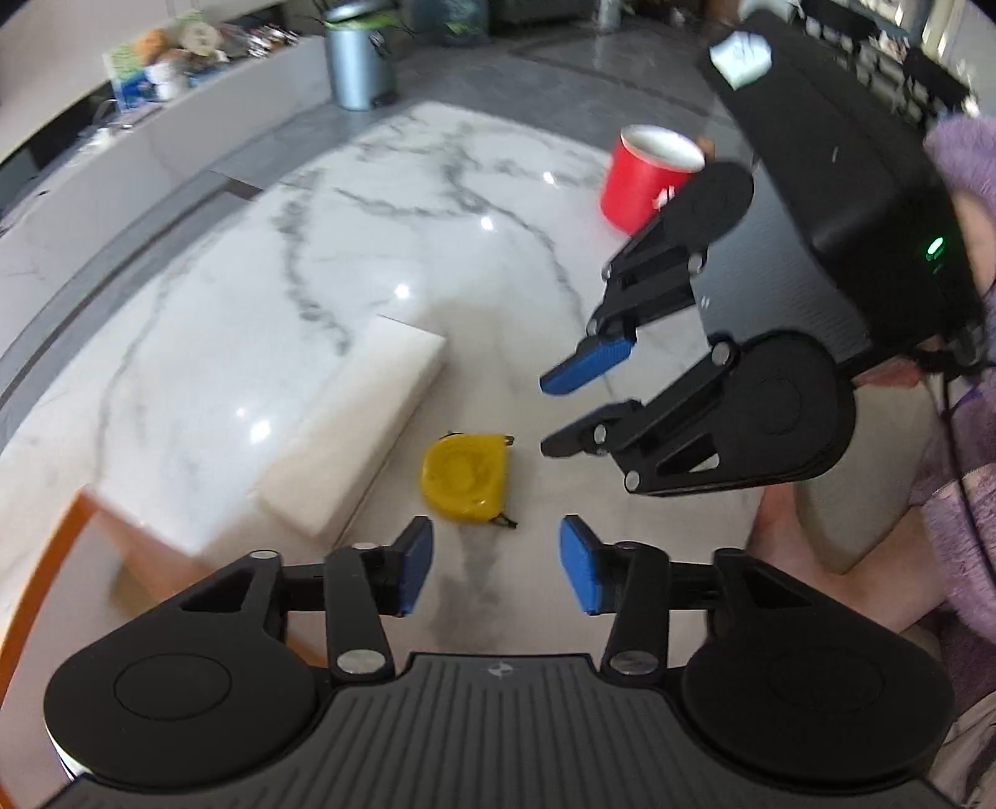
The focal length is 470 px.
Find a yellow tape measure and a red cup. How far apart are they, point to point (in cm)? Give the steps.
Yellow tape measure: at (464, 476), depth: about 23.7 cm
Red cup: at (647, 177), depth: about 33.4 cm
Difference across the image: about 26.7 cm
Depth difference = 33.4 - 23.7 = 9.7 cm
Total distance = sqrt(difference across the image^2 + depth difference^2) = sqrt(26.7^2 + 9.7^2) = 28.4 cm
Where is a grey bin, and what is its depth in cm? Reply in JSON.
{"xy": [360, 63], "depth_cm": 127.3}
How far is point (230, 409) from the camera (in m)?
0.269
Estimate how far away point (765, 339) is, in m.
0.123
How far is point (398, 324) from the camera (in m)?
0.267
